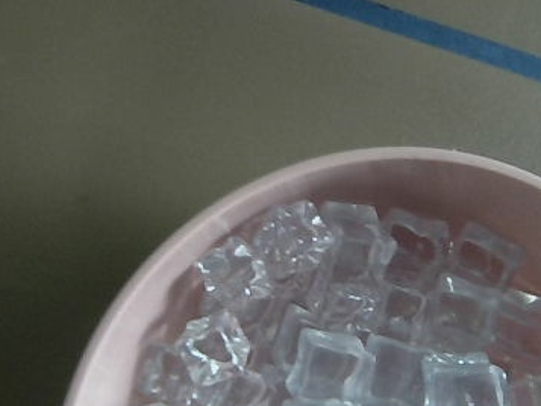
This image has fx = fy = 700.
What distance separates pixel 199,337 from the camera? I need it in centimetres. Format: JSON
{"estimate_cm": 24.0}
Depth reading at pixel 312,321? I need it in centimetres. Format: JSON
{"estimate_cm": 24.7}
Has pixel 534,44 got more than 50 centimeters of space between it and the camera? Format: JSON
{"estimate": false}
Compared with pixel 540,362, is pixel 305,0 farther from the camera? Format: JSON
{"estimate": true}
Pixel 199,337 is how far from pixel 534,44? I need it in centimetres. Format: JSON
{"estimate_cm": 19.5}
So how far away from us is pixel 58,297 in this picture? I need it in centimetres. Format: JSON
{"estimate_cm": 28.8}
